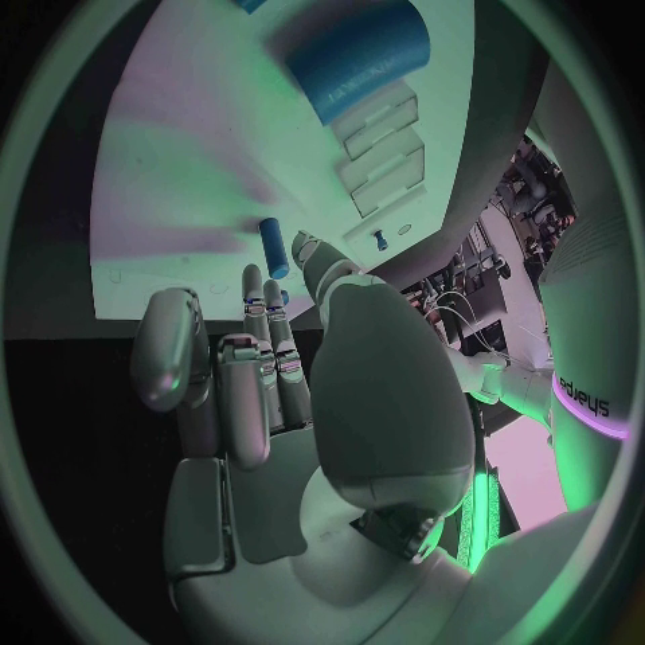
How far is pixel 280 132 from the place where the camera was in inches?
3.34

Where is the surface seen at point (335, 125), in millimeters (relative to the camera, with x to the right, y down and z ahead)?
(11, -102, 91)

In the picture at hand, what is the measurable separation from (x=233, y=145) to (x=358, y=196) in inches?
3.82

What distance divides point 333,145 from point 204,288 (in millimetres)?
180

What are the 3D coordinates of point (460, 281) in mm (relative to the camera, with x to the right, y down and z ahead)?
(1165, -264, 1196)

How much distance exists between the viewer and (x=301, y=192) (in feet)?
0.44

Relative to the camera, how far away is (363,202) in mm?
139

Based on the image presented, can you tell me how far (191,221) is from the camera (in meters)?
0.11

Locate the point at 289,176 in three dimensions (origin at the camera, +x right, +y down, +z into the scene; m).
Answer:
(-0.020, -0.085, 0.116)

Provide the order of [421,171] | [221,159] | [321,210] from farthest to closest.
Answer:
[321,210] > [421,171] > [221,159]

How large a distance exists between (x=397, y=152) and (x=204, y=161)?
128 millimetres

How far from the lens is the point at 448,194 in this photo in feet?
0.62

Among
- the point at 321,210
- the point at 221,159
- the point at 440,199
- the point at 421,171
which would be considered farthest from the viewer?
the point at 440,199

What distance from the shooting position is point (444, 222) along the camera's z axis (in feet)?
0.90

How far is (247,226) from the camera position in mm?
141

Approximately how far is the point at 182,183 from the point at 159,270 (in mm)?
83

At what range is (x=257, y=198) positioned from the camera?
12.1cm

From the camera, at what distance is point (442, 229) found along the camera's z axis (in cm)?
29.6

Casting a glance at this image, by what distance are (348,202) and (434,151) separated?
0.321 ft

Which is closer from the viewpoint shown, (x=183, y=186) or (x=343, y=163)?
(x=183, y=186)

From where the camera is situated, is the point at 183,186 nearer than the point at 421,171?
Yes

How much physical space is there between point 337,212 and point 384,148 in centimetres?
7.5

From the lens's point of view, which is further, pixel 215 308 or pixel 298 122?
pixel 215 308
